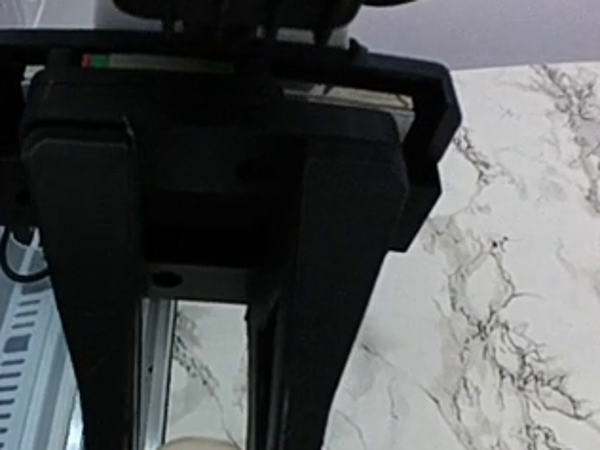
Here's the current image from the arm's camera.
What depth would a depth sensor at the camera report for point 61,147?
It's 10.4 centimeters away.

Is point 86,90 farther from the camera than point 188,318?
no

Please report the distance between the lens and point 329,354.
11.2 centimeters or so.

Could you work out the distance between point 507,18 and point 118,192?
They're about 65.3 centimeters apart.

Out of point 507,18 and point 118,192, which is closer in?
Point 118,192 is in front.

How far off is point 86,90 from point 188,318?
Straight line: 30.8 centimeters.

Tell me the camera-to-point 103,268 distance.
10.5 centimeters.

